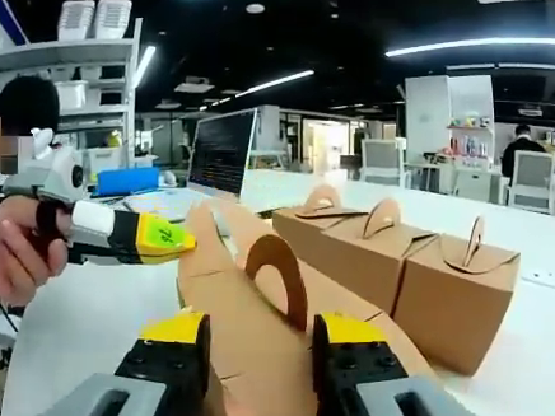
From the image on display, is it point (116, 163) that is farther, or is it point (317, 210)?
point (116, 163)

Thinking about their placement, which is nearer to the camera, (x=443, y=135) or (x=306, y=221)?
(x=306, y=221)

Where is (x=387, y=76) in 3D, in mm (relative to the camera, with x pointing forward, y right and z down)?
(4486, 2196, -2514)

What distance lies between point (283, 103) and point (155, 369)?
5.55 m

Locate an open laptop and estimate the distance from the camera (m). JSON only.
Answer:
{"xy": [227, 149], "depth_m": 0.722}

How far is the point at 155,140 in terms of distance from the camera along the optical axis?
5.02 metres

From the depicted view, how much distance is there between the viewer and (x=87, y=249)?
0.18 m

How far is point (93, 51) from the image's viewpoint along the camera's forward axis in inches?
59.30

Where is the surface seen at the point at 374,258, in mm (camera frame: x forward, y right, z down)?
(218, 84, 44)

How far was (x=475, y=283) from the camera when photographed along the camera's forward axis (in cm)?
14.7

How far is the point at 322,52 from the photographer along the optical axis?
3.81 m

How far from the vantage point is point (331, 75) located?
4680 mm

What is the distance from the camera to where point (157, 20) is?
2.59 metres

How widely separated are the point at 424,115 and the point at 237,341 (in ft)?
17.11

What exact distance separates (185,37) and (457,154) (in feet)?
13.61

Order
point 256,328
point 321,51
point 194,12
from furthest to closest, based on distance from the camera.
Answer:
1. point 321,51
2. point 194,12
3. point 256,328

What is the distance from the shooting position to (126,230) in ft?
0.56

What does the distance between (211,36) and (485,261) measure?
4.11 meters

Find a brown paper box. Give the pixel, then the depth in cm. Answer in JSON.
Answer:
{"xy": [262, 311], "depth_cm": 13.3}
